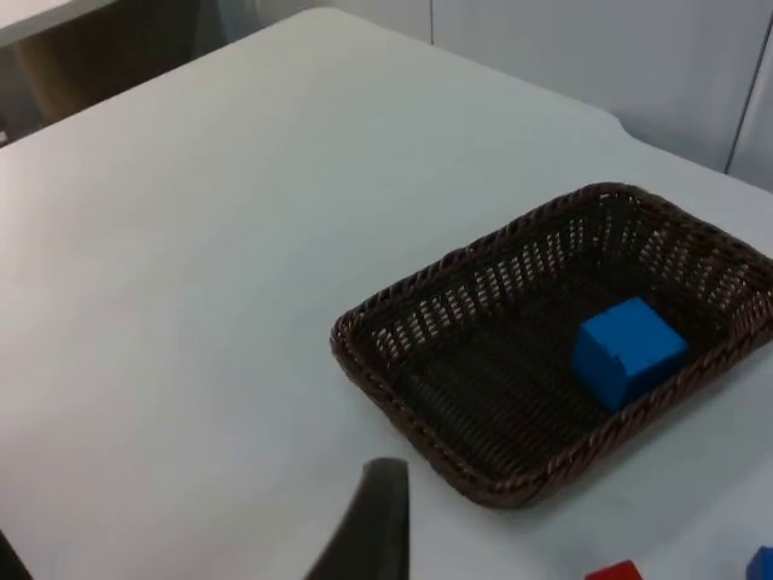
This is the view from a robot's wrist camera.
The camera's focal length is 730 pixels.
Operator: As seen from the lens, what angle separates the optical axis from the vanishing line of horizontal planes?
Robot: 44°.
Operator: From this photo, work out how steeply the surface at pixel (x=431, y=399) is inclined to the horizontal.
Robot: 0°.
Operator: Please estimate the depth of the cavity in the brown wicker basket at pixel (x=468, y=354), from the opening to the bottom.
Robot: 5.7 cm.
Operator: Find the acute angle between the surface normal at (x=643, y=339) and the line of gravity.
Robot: 4°.
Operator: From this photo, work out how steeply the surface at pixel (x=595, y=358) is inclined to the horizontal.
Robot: 89°.
